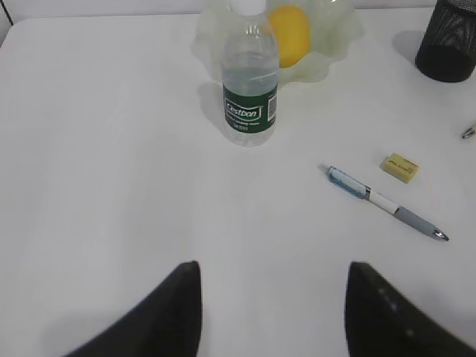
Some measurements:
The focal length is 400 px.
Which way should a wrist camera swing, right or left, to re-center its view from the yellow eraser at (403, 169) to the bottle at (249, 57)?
left
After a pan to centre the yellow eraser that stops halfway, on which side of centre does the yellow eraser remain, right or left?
right
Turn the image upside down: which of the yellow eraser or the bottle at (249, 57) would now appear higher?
the yellow eraser
